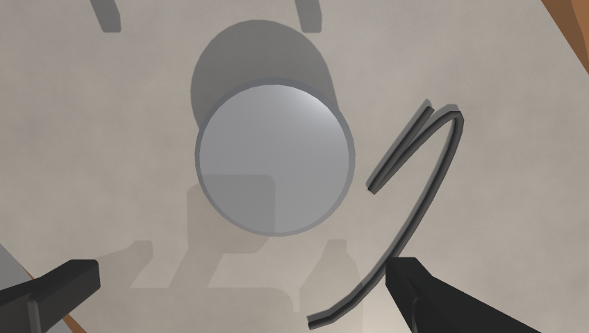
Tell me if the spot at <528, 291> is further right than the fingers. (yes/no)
Yes.
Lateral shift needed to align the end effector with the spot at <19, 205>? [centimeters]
left 16.6
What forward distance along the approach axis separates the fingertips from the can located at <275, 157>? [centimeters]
5.6
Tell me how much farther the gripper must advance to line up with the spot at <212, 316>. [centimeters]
9.7
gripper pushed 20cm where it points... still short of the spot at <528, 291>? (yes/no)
No.
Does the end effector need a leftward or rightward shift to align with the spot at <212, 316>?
left
